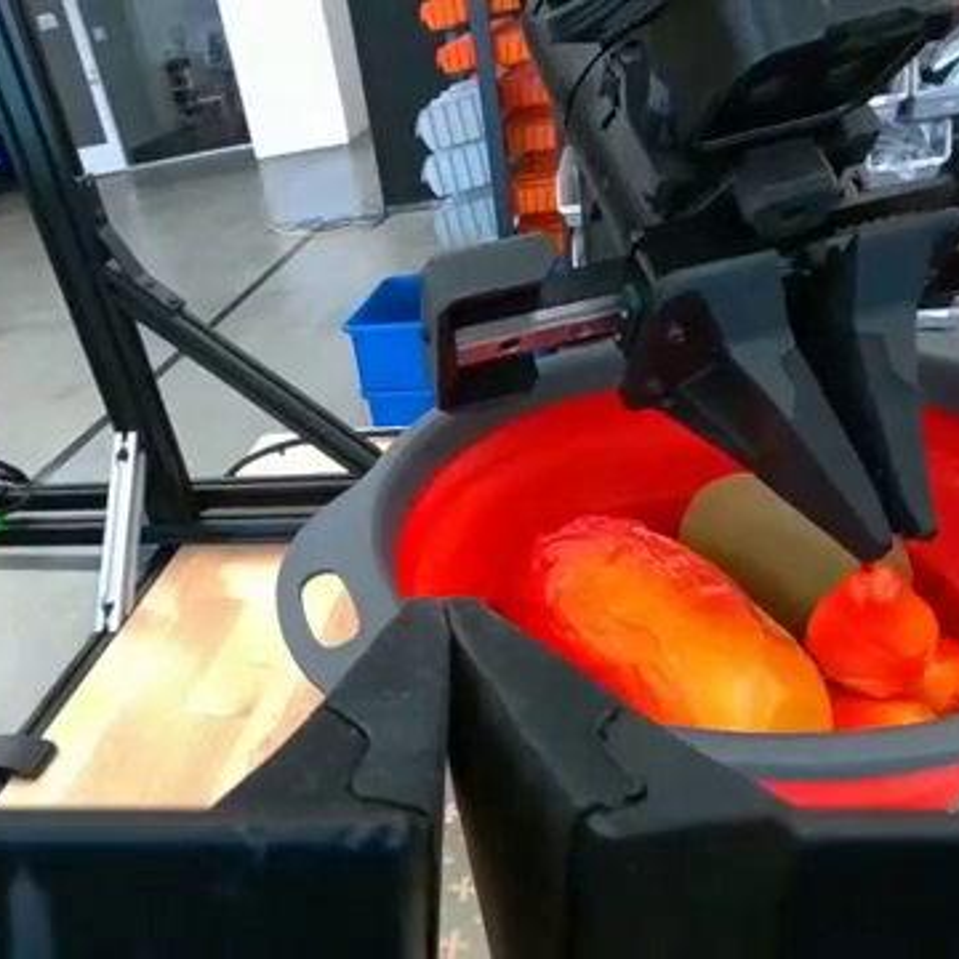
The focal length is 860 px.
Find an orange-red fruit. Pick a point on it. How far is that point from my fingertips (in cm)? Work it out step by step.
Where the fingertips would meet: at (436, 631), depth ≈ 10.9 cm
Orange-red fruit: at (872, 630), depth ≈ 21.8 cm
Forward = object depth - fingertip depth = 21.8 - 10.9 = 10.9 cm
Right of the fingertips ≈ 12.2 cm
Down from the fingertips ≈ 1.9 cm
Distance = sqrt(forward^2 + right^2 + down^2) = sqrt(10.9^2 + 12.2^2 + 1.9^2) = 16.5 cm
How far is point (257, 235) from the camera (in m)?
4.77
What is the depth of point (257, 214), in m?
5.11
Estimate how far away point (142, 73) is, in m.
5.53
